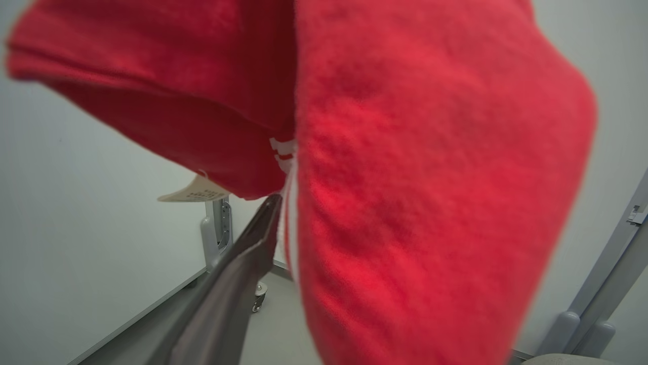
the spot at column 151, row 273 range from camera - 23.8 inches
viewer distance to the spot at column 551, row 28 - 16.3 inches
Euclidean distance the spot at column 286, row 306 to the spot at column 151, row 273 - 15.3 inches
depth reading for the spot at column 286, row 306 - 30.2 inches
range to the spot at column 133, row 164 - 20.2 inches
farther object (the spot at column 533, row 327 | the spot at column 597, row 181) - the spot at column 533, row 327
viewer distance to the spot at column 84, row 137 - 16.7 inches
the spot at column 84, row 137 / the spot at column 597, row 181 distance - 37.6 inches
